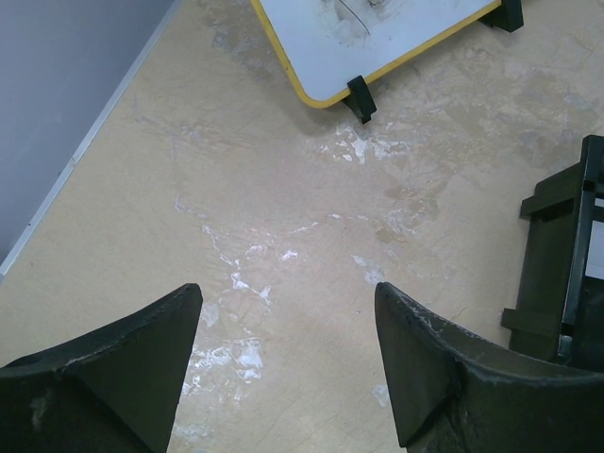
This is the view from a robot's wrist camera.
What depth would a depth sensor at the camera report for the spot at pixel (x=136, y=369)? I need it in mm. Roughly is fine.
About 89 mm.
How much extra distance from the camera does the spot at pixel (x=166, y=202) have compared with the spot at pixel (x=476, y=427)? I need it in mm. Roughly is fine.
About 264 mm.
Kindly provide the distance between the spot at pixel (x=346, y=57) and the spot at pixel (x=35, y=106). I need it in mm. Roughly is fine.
About 268 mm.
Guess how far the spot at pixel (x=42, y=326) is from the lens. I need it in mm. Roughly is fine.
About 320 mm.
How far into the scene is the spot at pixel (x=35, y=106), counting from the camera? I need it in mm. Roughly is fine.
About 312 mm.
